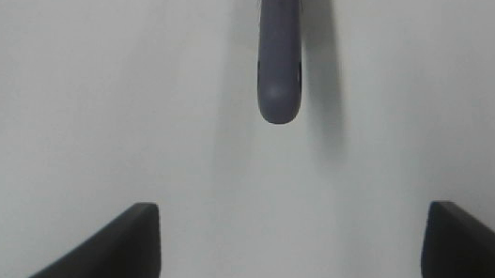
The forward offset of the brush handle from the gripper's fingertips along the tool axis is 0.199 m.
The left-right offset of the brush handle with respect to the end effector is 0.004 m to the left.
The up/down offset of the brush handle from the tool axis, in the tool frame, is 0.023 m up.
